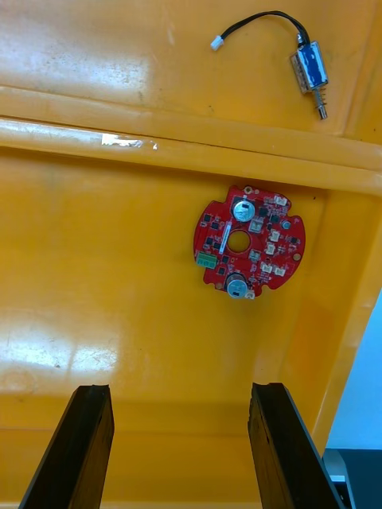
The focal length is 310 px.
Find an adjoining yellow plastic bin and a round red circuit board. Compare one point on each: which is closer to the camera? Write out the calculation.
Adjoining yellow plastic bin: at (95, 48), depth: about 21.7 cm
Round red circuit board: at (248, 241), depth: about 26.3 cm
Depths: 21.7 < 26.3
Closer: adjoining yellow plastic bin
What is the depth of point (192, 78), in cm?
22.8
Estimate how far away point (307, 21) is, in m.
0.222
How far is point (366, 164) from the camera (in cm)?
19.1
